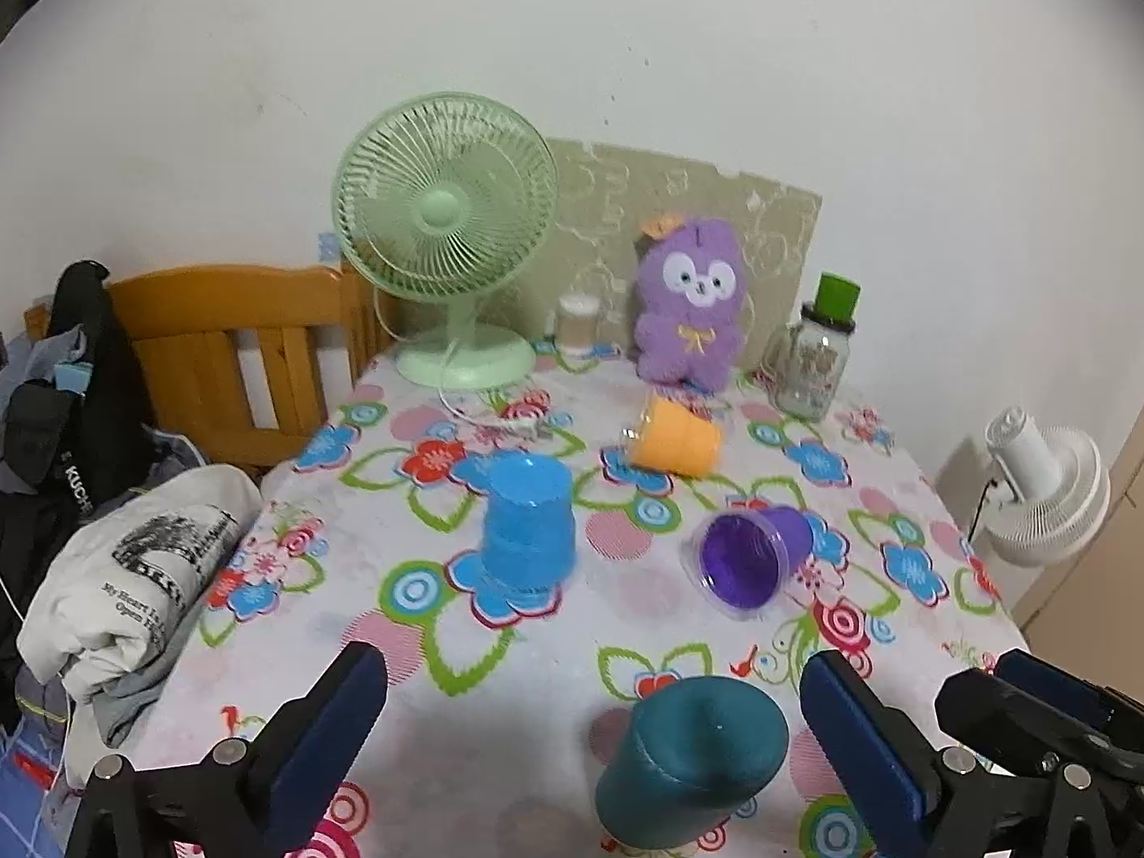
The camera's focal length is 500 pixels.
**Question:** Perspective aside, which is larger in reality, the orange cup @ (677, 442) or the purple plush toy?
**Answer:** the purple plush toy

**Question:** which way does the blue cup @ (526, 530) need to move to get to the purple cup @ (749, 558)? left or right?
**Answer:** right

**Question:** the spot where the blue cup @ (526, 530) is: what camera-relative move (left/right, up/down, forward/back) gets the purple plush toy @ (692, 314) there? [centimeters]
**Answer:** left by 16.0 cm, down by 24.1 cm, back by 25.4 cm

**Question:** For the purple plush toy to end up at the green desk fan, does it shift right or left?
**Answer:** left

**Question:** Which direction, right or left, would a robot push the green lid to get it to the blue cup @ (526, 530)?
**Answer:** left

